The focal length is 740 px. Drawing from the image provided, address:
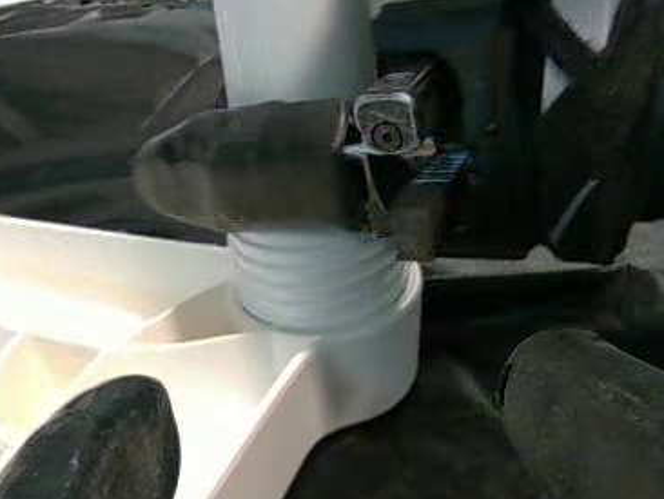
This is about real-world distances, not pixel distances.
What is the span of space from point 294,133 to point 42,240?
0.366ft

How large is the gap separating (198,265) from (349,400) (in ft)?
0.189

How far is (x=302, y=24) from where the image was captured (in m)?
0.162

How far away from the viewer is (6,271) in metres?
0.236

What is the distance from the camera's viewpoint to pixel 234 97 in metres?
0.178

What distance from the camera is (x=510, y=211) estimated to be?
0.504 ft

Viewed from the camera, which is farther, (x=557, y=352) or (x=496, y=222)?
(x=496, y=222)

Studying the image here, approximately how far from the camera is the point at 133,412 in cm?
8.3

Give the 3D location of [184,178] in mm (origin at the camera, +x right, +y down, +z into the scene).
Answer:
(-35, -16, 170)

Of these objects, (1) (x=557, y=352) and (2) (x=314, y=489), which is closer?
(1) (x=557, y=352)

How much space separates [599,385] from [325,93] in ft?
0.340

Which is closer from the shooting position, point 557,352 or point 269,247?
point 557,352

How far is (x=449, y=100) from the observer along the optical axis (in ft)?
0.492

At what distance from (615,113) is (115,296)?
0.493 ft

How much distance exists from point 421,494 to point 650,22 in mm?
117

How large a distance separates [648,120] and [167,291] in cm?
13.6

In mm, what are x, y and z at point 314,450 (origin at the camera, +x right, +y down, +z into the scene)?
(-5, 55, 199)

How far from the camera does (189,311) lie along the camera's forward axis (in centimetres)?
19.4

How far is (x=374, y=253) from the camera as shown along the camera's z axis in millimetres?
181

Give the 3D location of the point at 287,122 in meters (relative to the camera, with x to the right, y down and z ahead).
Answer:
(-0.010, -0.026, 0.156)

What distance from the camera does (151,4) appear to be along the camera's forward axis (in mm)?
625

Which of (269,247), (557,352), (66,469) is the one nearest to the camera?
(66,469)

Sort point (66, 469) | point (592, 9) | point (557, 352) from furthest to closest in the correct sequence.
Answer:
1. point (592, 9)
2. point (557, 352)
3. point (66, 469)
